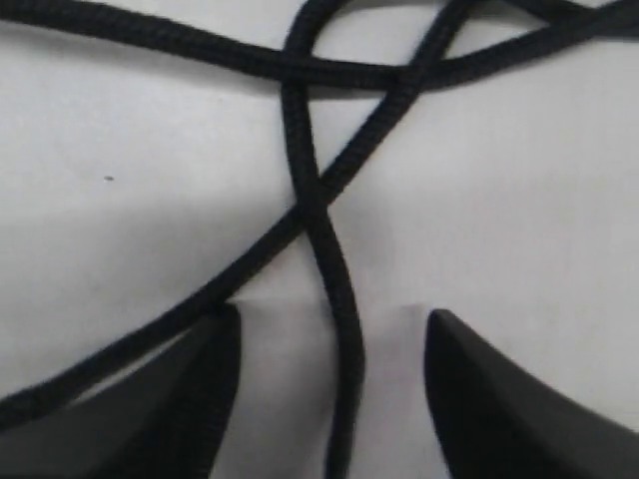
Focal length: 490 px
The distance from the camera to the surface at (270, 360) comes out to 0.13 m.
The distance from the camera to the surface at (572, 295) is 0.14 m.
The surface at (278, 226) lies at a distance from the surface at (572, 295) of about 0.08 m.
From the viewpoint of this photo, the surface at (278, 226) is 0.12 m away.
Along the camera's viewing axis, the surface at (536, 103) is 0.13 m out.
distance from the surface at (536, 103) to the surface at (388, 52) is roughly 0.04 m
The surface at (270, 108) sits 0.12 m from the camera.
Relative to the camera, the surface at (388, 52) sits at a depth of 0.12 m.
